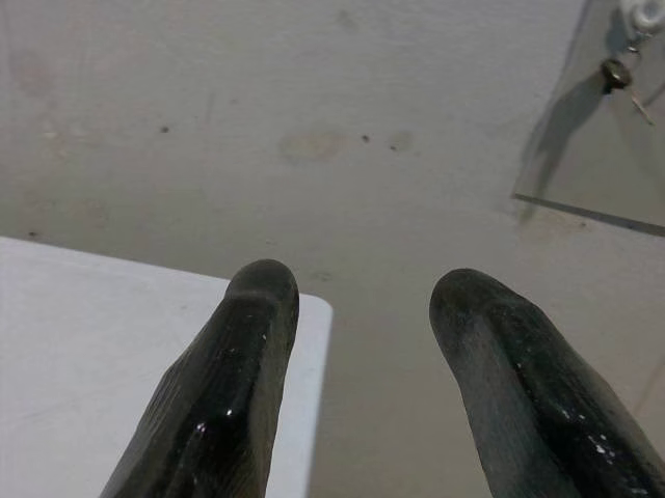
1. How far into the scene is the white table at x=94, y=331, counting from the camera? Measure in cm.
approx. 32.4 cm
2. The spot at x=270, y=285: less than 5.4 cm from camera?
no
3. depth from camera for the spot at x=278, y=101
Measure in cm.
approx. 47.0 cm
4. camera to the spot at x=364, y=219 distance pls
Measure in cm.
approx. 51.5 cm
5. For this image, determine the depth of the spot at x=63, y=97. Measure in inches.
approx. 19.1 in
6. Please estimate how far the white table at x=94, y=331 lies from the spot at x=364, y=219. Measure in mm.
approx. 309 mm
